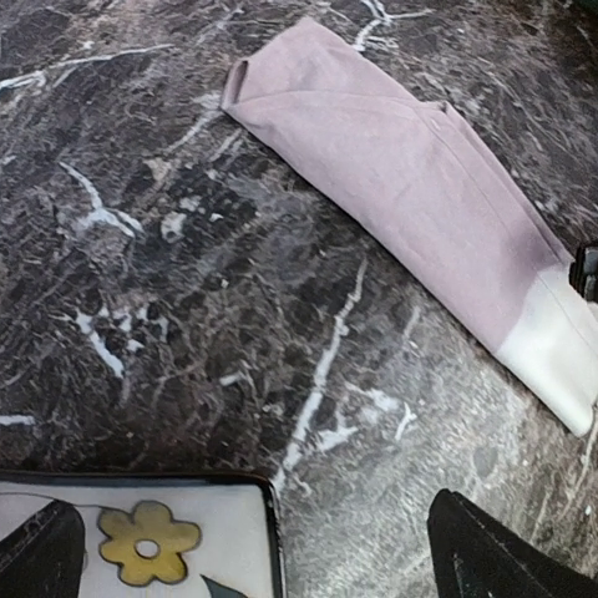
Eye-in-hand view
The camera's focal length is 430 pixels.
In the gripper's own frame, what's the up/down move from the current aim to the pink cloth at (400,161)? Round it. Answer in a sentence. In the gripper's frame, the pink cloth at (400,161)'s up/down displacement from the approach line is 0.07 meters up.
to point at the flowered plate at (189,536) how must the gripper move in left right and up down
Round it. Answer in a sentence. The in-plane displacement between the gripper axis and the flowered plate at (189,536) amounts to 0.03 meters left and 0.08 meters down.
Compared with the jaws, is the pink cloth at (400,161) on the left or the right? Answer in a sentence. Measured against the claw, the pink cloth at (400,161) lies right.
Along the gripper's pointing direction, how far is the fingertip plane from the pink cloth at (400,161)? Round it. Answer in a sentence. Moving straight along its axis, the tool tip reaches the level of the pink cloth at (400,161) after 0.17 meters.
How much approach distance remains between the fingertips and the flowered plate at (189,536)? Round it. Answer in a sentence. The along-axis distance from the fingertips to the flowered plate at (189,536) works out to 0.05 meters.
